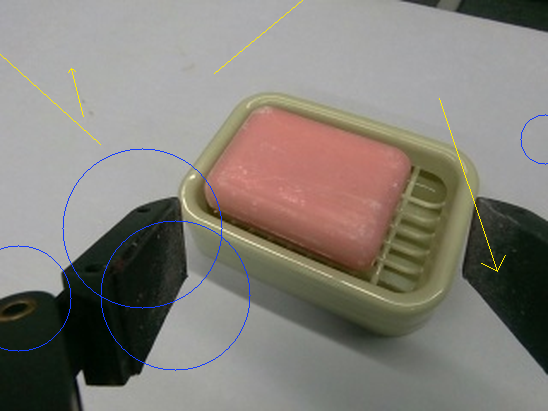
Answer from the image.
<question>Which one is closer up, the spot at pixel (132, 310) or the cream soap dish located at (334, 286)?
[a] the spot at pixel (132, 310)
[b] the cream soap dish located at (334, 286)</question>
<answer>[a]</answer>
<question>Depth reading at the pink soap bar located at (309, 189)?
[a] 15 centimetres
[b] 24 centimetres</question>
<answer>[a]</answer>
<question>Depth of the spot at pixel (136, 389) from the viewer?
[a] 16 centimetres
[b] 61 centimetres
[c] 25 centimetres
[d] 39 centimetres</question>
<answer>[a]</answer>
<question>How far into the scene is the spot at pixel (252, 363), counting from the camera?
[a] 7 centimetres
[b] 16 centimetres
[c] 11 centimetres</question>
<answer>[b]</answer>
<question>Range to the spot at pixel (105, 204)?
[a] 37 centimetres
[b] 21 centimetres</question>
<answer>[b]</answer>
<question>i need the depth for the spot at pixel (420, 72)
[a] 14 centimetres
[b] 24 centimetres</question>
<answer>[b]</answer>
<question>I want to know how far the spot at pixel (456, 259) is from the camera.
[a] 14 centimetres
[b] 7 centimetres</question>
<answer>[a]</answer>
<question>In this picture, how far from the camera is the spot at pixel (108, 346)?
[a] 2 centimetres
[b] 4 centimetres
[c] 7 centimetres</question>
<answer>[c]</answer>
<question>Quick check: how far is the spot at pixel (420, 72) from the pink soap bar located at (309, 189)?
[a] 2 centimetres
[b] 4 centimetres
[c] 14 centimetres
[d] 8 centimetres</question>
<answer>[c]</answer>
